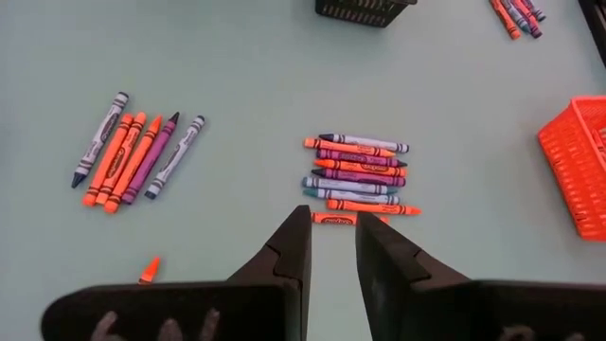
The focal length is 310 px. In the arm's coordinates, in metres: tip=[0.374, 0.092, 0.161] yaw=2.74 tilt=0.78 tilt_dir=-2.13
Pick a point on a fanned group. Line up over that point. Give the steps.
Fanned group: at (133, 152)
Where the gripper would land: (291, 270)
Gap right in the image ≈ -0.139 m
Gap up in the image ≈ 0.093 m
Image right, in the arm's axes = (cos(yaw), sin(yaw)) = (cos(2.74), sin(2.74)) = (-0.920, 0.391)
Image up, in the arm's axes = (-sin(yaw), cos(yaw)) = (-0.391, -0.920)
Move = gap right × image right + gap up × image up = -0.139 × (-0.920, 0.391) + 0.093 × (-0.391, -0.920) = (0.092, -0.140) m
New position = tip + move = (0.374, 0.092) + (0.092, -0.140) = (0.466, -0.048) m
Distance to move = √(0.092² + (-0.140)²) = 0.168 m
Lined up before moving (within 0.02 m)? 0.168 ≥ 0.02, so no
